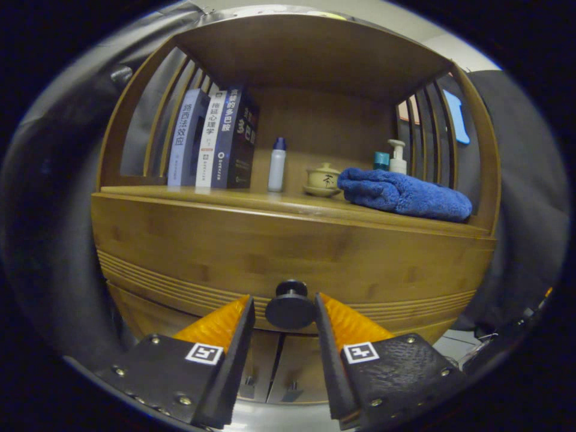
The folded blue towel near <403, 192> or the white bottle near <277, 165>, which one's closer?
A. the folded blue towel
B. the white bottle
A
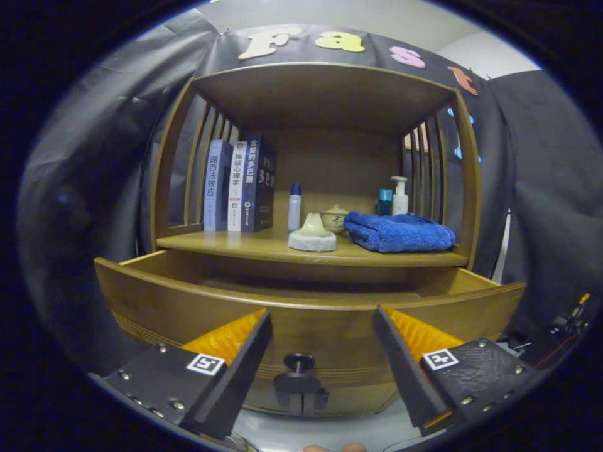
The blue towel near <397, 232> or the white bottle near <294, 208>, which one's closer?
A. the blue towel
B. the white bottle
A
